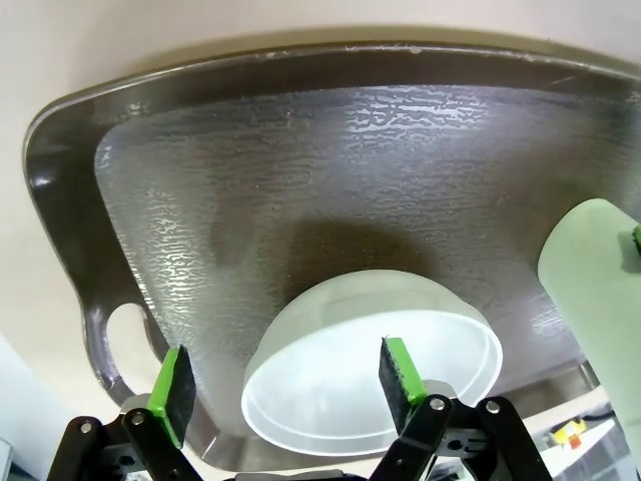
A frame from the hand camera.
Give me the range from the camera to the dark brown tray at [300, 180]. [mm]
Approximately 142 millimeters.
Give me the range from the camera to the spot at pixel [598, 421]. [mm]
Approximately 800 millimeters.
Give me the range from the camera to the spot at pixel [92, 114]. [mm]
Approximately 103 millimeters.
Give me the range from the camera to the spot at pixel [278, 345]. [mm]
Approximately 127 millimeters.
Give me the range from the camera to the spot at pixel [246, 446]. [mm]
Approximately 262 millimeters.
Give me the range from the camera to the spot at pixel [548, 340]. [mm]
Approximately 232 millimeters.
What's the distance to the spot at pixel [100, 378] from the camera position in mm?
Approximately 155 millimeters.
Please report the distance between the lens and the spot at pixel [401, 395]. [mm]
Approximately 113 millimeters.
